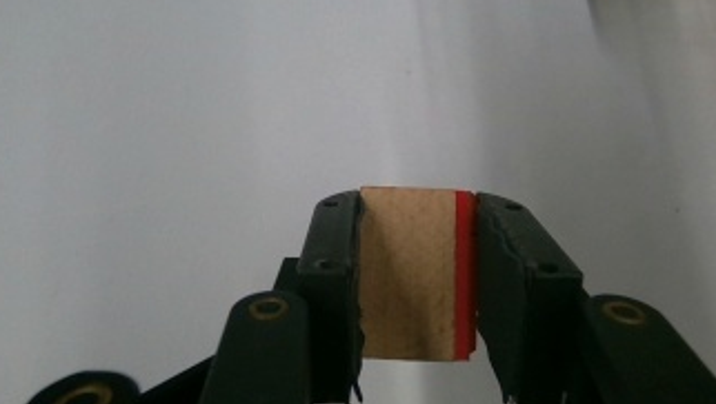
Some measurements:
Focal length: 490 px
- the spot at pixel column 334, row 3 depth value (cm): 18.1
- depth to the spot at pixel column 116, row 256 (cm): 16.8
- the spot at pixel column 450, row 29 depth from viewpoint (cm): 17.7
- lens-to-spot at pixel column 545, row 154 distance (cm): 16.8
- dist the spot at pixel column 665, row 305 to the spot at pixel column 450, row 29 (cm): 12.1
